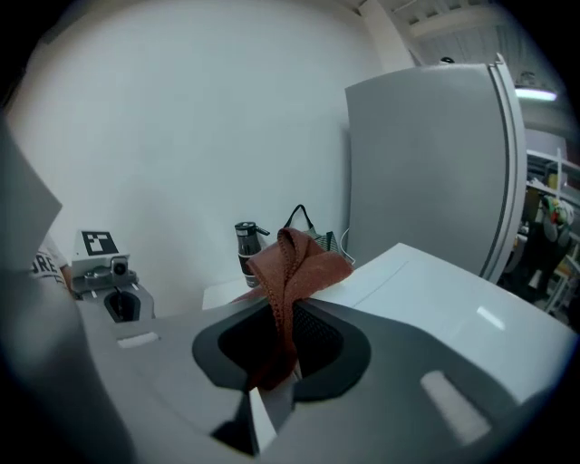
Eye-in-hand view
Question: Quick one: depth of the spot at [346, 204] (inches)?
Answer: ~26.1 in.

Question: Between the spot at [346, 204] and the spot at [256, 181], how far is it (inches)?
Answer: ~18.0 in.

Question: camera to the spot at [274, 294] longer than camera to the spot at [329, 118]? (Y/N)
Answer: N.

Question: What's the camera's distance to the spot at [238, 106] (inches)?
Answer: ~14.5 in.

Question: Any idea how far the spot at [410, 248] is from the spot at [274, 294] (inches)?
Answer: ~10.3 in.

Question: how far away is the spot at [372, 262] from the camera in this shot
Measure in inches.
Answer: ~7.4 in.

Question: Now find how far the spot at [372, 262] is from the spot at [238, 106]. Measure in inches.
Answer: ~23.6 in.

